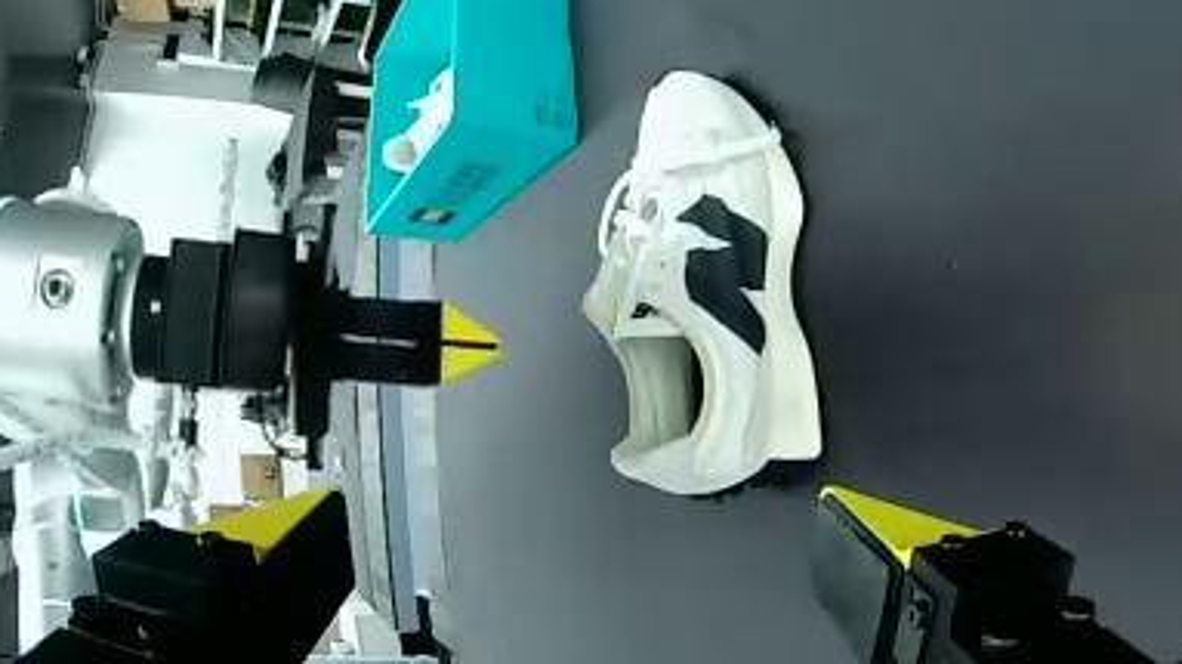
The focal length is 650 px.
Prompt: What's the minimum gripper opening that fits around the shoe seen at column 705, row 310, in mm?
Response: 132 millimetres.

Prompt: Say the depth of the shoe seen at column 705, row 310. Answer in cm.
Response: 36.4 centimetres.

